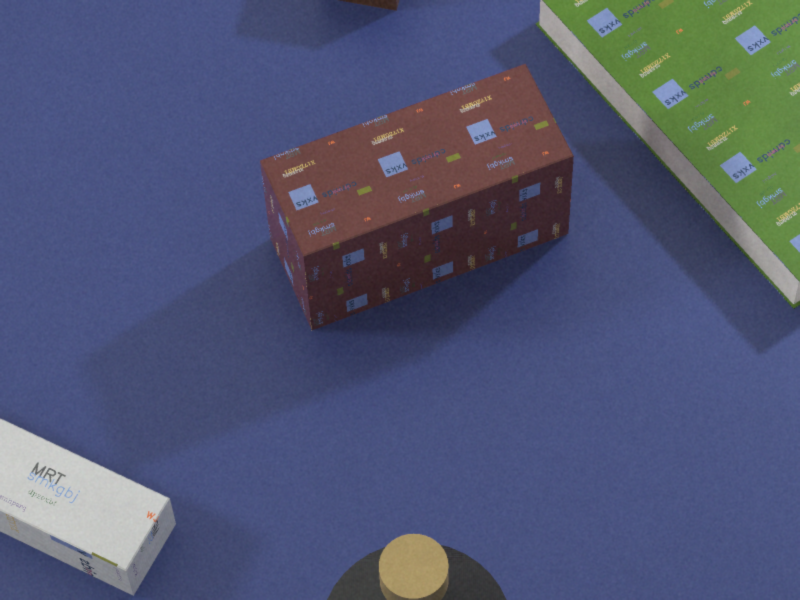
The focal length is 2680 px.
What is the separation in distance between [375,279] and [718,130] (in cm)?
22.3

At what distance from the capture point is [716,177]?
155.8 cm

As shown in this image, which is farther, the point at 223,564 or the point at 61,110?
the point at 61,110

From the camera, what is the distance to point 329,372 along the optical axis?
1543 millimetres

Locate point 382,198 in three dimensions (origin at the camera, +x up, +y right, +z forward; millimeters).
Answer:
(57, -10, 1491)

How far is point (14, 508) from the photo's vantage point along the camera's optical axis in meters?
1.47

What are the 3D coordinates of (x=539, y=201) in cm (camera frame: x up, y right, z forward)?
(5.6, 8.0, 153.2)

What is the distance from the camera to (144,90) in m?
1.64

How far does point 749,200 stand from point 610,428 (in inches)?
6.19

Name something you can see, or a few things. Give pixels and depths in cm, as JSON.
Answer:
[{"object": "box", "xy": [418, 195], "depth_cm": 149.1}]

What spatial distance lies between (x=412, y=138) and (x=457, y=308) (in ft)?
0.37

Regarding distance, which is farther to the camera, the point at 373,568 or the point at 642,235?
the point at 642,235

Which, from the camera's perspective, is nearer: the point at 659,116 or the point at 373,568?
the point at 373,568

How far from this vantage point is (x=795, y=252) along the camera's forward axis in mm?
1534

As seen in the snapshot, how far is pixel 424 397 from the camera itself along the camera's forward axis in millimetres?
1534

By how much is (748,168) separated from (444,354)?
0.683 ft

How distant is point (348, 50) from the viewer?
5.399 feet

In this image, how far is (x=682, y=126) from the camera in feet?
5.17
